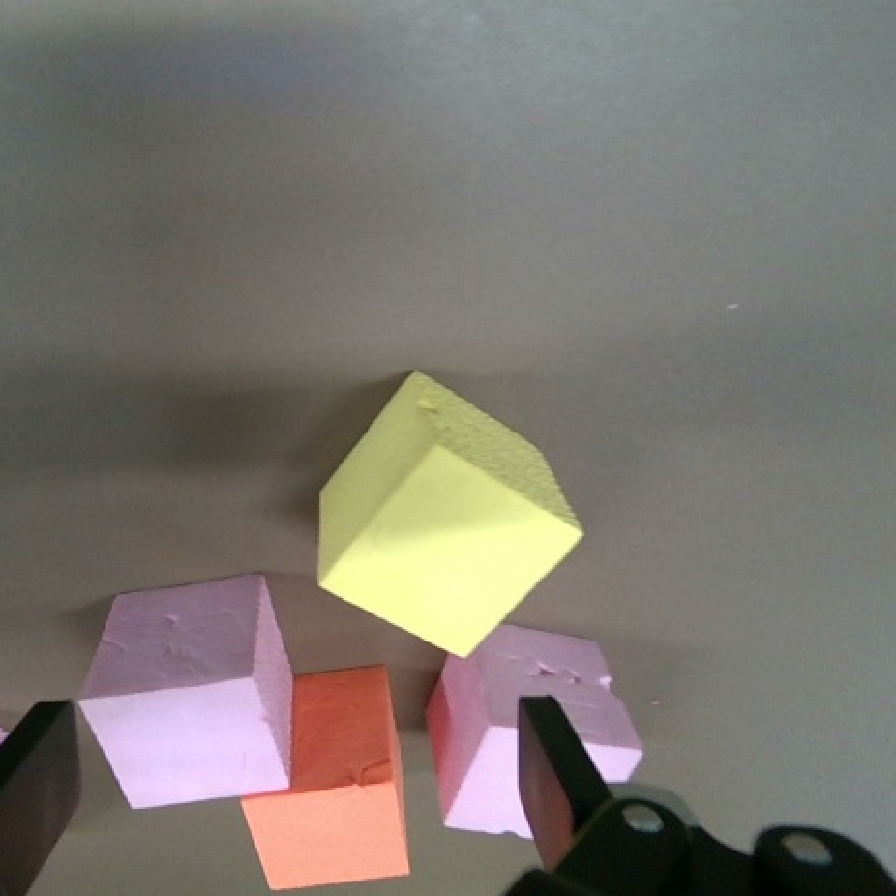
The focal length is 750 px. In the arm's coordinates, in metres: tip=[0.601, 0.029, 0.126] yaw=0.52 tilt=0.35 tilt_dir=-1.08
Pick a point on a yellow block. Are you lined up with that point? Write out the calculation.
Yellow block: pixel (446, 517)
Spot straight below the gripper: (318, 435)
Error right in the image ≈ 0.041 m
Error up in the image ≈ 0.001 m
Image right, in the arm's axes = (cos(yaw), sin(yaw)) = (cos(0.52), sin(0.52)) = (0.868, 0.497)
Image up, in the arm's axes = (-sin(yaw), cos(yaw)) = (-0.497, 0.868)
Move = error right × image right + error up × image up = 0.041 × (0.868, 0.497) + 0.001 × (-0.497, 0.868) = (0.035, 0.021) m
Target = tip + move = (0.601, 0.029) + (0.035, 0.021) = (0.636, 0.050) m
Length of the move = √(0.035² + 0.021²) = 0.041 m
Lined up (within 0.02 m)? 0.041 ≥ 0.02, so no
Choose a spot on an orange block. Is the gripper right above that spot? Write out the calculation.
Orange block: pixel (333, 829)
Spot straight below the gripper: (318, 435)
Error right in the image ≈ 0.003 m
Error up in the image ≈ -0.145 m
Image right, in the arm's axes = (cos(yaw), sin(yaw)) = (cos(0.52), sin(0.52)) = (0.868, 0.497)
Image up, in the arm's axes = (-sin(yaw), cos(yaw)) = (-0.497, 0.868)
Move = error right × image right + error up × image up = 0.003 × (0.868, 0.497) + (-0.145) × (-0.497, 0.868) = (0.075, -0.124) m
Target = tip + move = (0.601, 0.029) + (0.075, -0.124) = (0.676, -0.095) m
Length of the move = √(0.075² + (-0.124)²) = 0.145 m
Lined up (within 0.02 m)? 0.145 ≥ 0.02, so no
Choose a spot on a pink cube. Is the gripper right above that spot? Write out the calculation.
Pink cube: pixel (186, 693)
Spot straight below the gripper: (318, 435)
Error right in the image ≈ -0.047 m
Error up in the image ≈ -0.071 m
Image right, in the arm's axes = (cos(yaw), sin(yaw)) = (cos(0.52), sin(0.52)) = (0.868, 0.497)
Image up, in the arm's axes = (-sin(yaw), cos(yaw)) = (-0.497, 0.868)
Move = error right × image right + error up × image up = -0.047 × (0.868, 0.497) + (-0.071) × (-0.497, 0.868) = (-0.006, -0.085) m
Target = tip + move = (0.601, 0.029) + (-0.006, -0.085) = (0.595, -0.056) m
Length of the move = √((-0.006)² + (-0.085)²) = 0.085 m
Lined up (within 0.02 m)? 0.085 ≥ 0.02, so no
